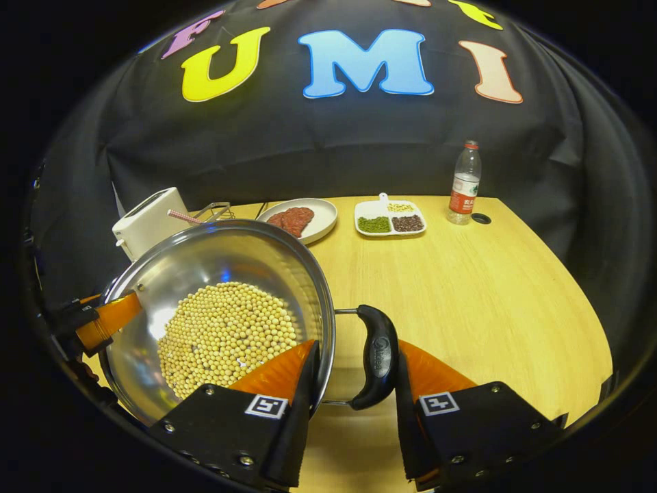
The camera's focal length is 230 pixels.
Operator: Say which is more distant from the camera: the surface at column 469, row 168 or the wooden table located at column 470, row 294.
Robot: The surface at column 469, row 168, it's more distant.
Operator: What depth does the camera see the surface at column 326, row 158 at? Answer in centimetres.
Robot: The surface at column 326, row 158 sits about 58.0 centimetres away.
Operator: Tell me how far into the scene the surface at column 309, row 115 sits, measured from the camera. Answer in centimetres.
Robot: That's 49.8 centimetres.
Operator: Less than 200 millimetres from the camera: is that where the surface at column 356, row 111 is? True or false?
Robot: False
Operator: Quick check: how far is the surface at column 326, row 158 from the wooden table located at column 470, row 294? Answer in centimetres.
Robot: Looks like 52.4 centimetres.
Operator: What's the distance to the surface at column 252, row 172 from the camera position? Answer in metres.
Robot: Looks like 0.626 metres.
